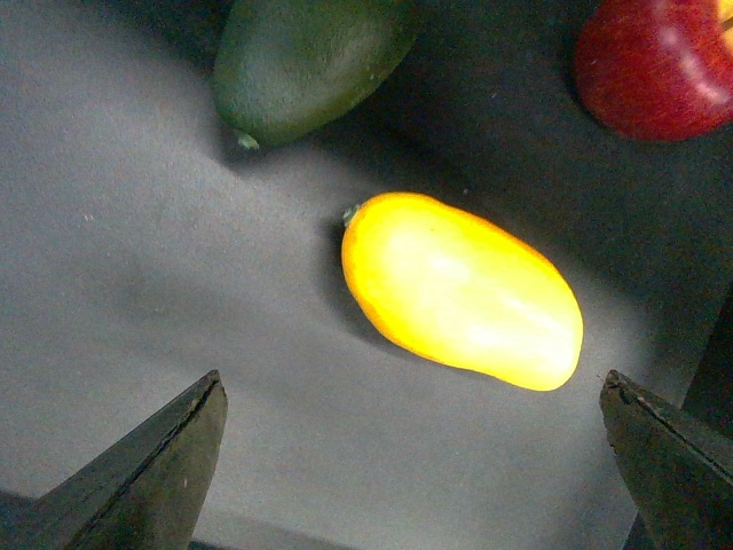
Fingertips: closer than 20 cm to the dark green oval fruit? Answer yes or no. yes
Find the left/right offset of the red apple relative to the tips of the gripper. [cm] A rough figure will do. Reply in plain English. The side offset from the fingertips to the red apple works out to 11 cm right.
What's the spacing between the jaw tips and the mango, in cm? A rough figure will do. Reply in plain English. The gap between the jaw tips and the mango is about 8 cm.
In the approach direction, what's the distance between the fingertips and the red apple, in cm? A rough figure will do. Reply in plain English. The forward offset of the red apple from the gripper's fingertips along the gripper's pointing direction is 12 cm.
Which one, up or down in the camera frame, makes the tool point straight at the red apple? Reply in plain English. In my own camera frame, to point at the red apple I have to go up.
